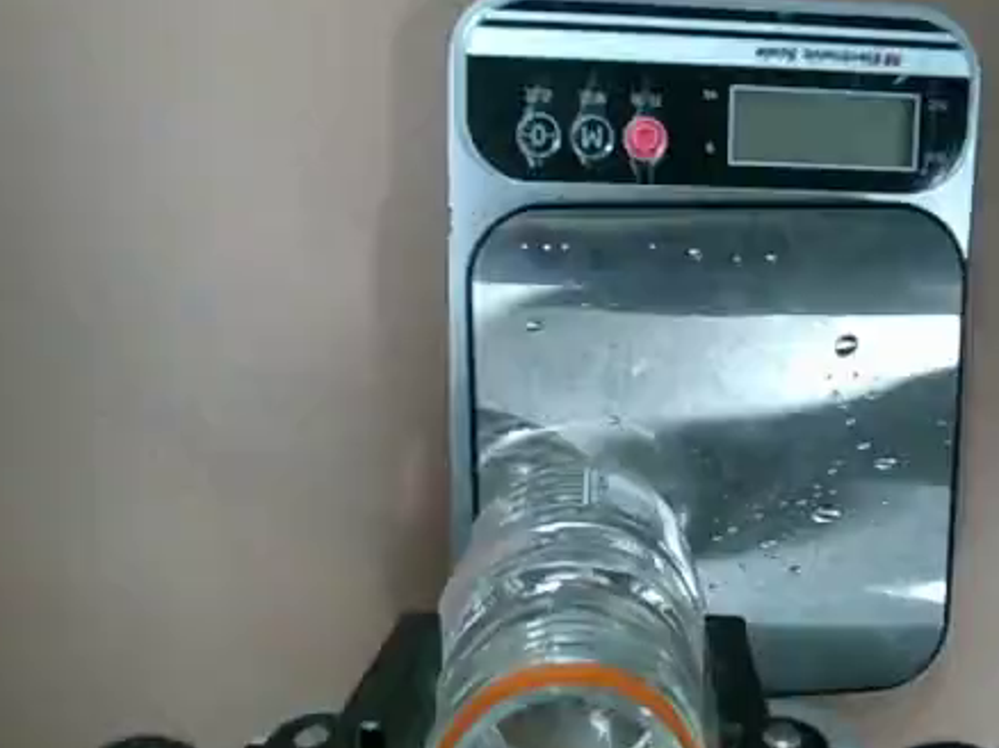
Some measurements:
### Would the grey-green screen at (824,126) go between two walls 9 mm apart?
no

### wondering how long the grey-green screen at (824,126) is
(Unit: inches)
2.1 in.

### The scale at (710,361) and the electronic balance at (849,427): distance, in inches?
About 1.7 in.

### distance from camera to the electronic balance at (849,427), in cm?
Looks like 24.4 cm.

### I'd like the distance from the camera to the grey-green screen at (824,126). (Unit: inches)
Looks like 9.6 in.

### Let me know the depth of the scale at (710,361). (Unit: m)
Around 0.240 m.

